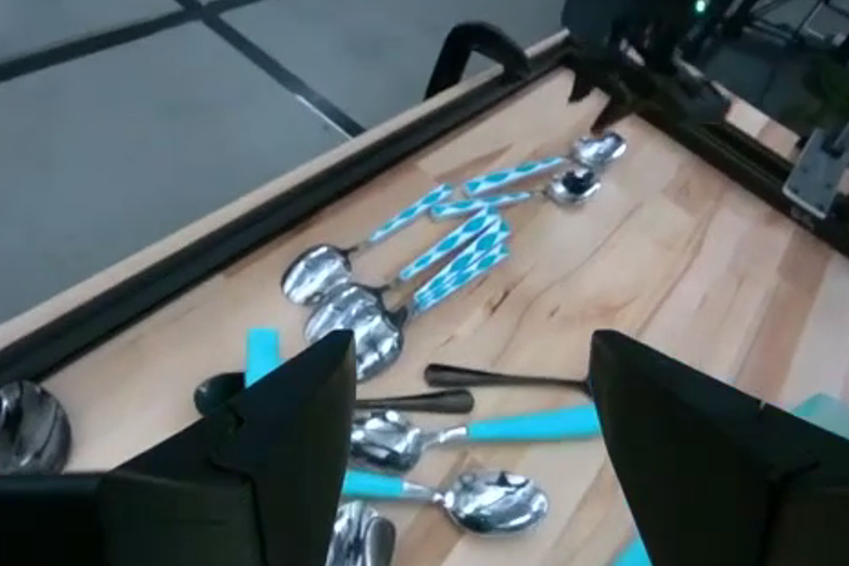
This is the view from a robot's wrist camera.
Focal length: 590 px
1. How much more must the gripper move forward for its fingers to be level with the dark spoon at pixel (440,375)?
Roughly 9.7 inches ahead of the tips.
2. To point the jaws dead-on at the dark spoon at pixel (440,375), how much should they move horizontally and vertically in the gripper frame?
You'd move 0.1 inches right and 6.1 inches down.
